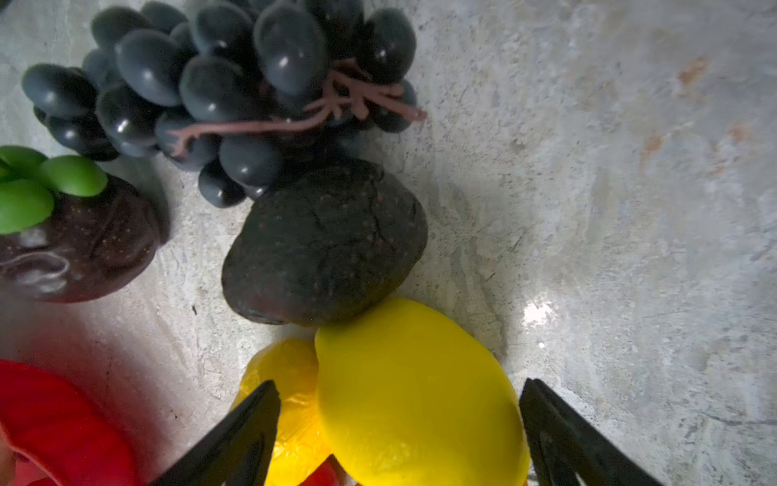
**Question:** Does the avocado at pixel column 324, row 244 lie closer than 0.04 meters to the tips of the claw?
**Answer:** no

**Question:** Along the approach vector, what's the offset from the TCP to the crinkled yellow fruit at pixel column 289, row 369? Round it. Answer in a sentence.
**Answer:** Moving straight along its axis, the tool tip reaches the level of the crinkled yellow fruit at pixel column 289, row 369 after 0.02 meters.

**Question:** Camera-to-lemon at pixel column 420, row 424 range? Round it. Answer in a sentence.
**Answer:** The lemon at pixel column 420, row 424 has a depth from the camera of 0.08 meters.

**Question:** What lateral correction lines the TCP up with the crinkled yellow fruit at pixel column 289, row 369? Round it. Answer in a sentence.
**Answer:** The left/right gap between the gripper fingers and the crinkled yellow fruit at pixel column 289, row 369 measures 0.05 meters left.

